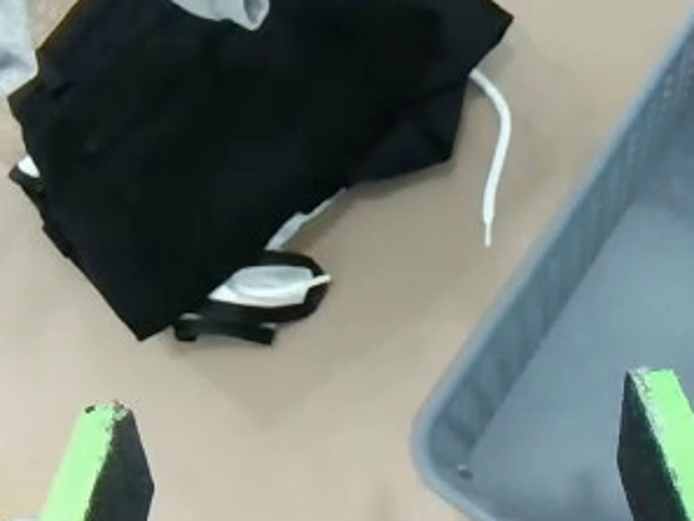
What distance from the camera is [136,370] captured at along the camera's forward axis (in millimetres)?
482

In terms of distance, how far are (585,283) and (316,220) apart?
0.514 feet

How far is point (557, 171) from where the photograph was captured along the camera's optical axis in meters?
0.473

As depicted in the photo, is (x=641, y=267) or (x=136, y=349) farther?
(x=136, y=349)

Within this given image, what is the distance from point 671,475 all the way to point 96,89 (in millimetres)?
411

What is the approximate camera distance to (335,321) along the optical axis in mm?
470

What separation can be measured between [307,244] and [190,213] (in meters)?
0.084

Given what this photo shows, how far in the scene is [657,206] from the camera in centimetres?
45.0

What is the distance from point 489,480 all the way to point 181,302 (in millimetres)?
181

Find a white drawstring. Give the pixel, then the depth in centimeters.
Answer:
(494, 176), 47.8 centimeters

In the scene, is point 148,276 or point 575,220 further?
point 148,276

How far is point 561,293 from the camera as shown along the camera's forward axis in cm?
41.4

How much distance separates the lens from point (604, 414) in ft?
1.380

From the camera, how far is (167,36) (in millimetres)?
453

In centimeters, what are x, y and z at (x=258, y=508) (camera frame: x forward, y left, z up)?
(44.3, 4.9, -13.3)

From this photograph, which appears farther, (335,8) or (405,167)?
(405,167)

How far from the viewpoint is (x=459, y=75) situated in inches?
17.86

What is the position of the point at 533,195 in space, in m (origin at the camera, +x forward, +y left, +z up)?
(0.472, -0.105, 0.036)
